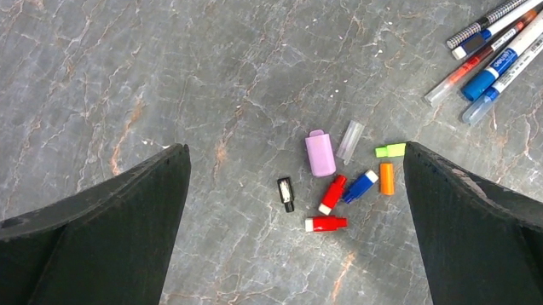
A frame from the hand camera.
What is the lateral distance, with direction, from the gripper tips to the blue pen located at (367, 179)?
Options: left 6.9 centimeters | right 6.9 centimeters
right 6.9 centimeters
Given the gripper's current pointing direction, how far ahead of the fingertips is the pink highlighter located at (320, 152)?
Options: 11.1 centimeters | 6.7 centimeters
11.1 centimeters
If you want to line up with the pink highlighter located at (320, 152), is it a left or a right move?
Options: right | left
right
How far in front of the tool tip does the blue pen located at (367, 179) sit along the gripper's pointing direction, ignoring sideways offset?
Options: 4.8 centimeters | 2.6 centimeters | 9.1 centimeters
9.1 centimeters
